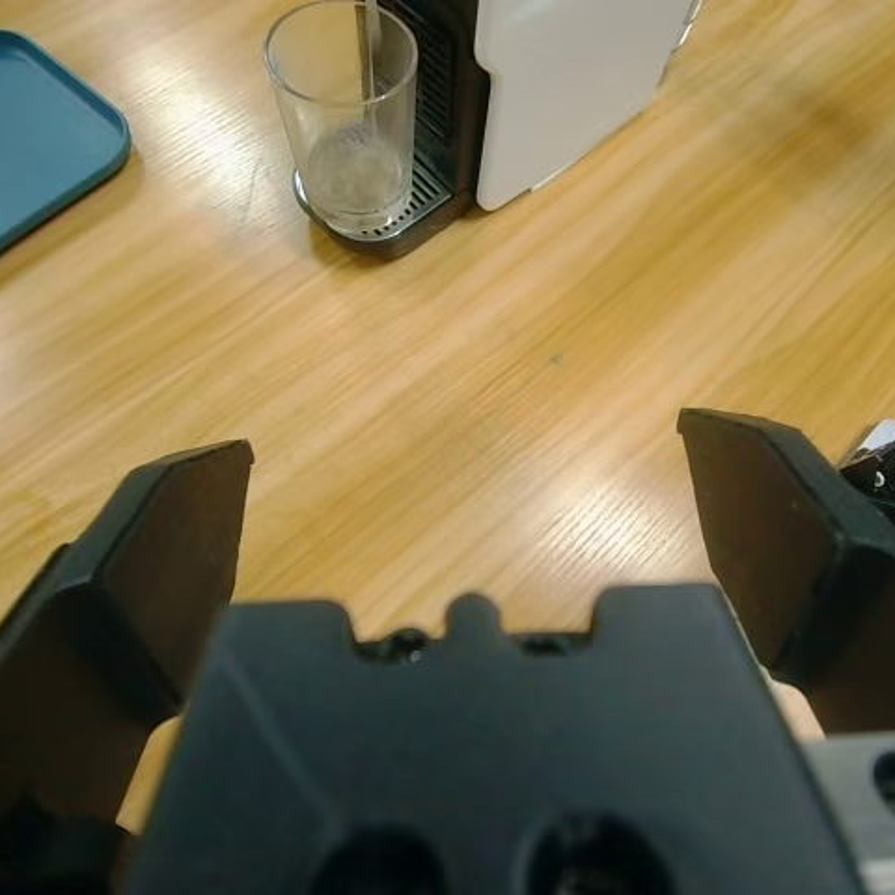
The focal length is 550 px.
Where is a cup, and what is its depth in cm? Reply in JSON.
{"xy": [342, 73], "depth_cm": 30.6}
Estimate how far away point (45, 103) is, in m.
0.37
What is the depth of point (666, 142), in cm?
41.1
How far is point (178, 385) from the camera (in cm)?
31.9
